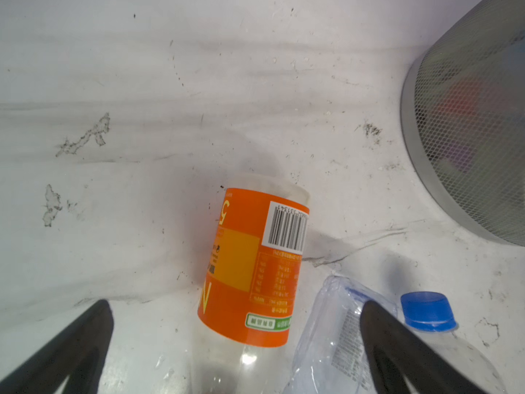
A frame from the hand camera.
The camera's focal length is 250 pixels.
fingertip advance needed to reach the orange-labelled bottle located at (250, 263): 4.0 cm
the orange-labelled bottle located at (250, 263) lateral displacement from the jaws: right 0.6 cm
